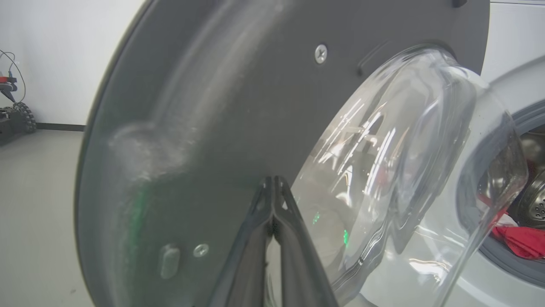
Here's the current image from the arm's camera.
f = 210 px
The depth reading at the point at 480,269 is 405 millimeters.
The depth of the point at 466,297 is 420 millimeters.
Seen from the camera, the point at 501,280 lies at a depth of 386 millimeters.
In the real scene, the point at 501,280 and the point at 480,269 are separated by 39 millimeters, point to point.
